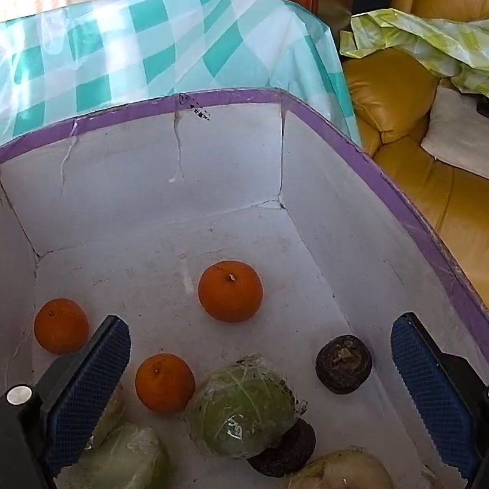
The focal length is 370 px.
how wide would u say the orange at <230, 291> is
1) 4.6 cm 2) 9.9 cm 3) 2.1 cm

1) 4.6 cm

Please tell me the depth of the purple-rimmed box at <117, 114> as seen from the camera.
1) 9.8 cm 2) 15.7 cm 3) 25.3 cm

3) 25.3 cm

